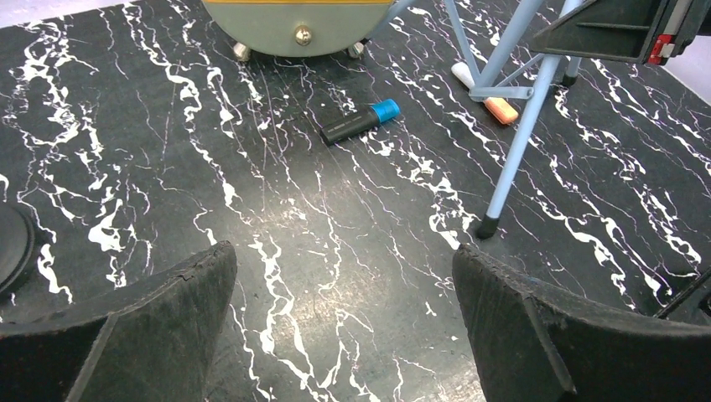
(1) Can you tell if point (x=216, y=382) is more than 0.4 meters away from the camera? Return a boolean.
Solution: false
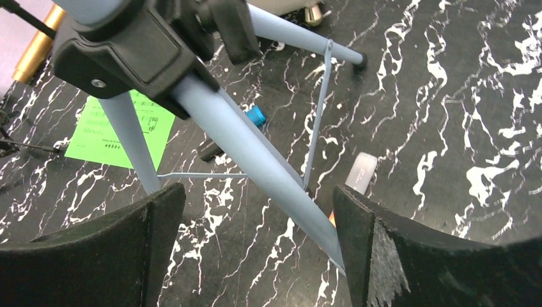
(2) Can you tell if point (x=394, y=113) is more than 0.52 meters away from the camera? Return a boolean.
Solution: false
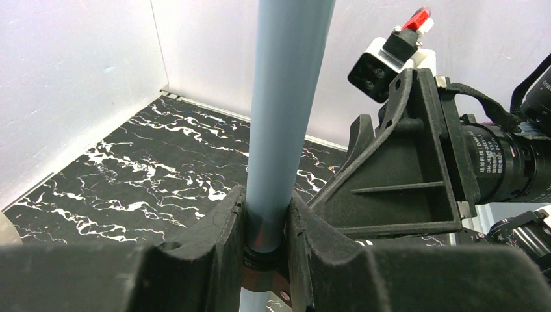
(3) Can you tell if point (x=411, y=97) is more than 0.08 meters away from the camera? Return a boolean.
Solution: true
